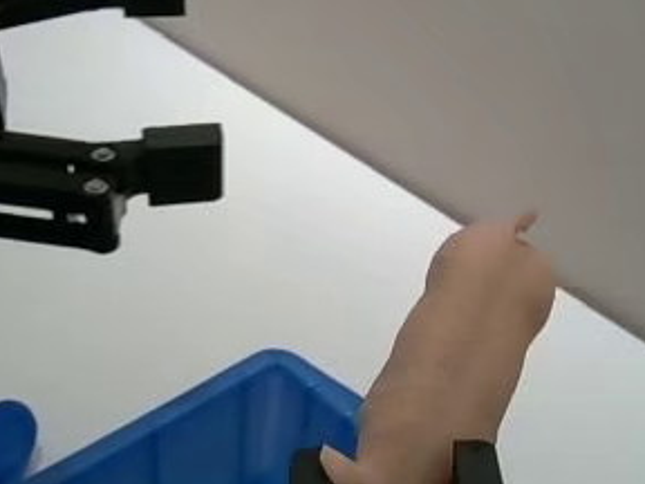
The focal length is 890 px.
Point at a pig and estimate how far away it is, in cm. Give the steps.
Location: (444, 386)
Endpoints: (377, 380), (496, 437)
Size in the image = √((496 − 377)² + (437 − 380)²) = 132 px
Real size ≈ 2.7 cm
Depth = focal length × real size ÷ size in the image = 890 × 2.7 ÷ 132 = 18.2 cm
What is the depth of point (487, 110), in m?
0.59
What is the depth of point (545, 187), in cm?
57.7
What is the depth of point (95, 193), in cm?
18.9
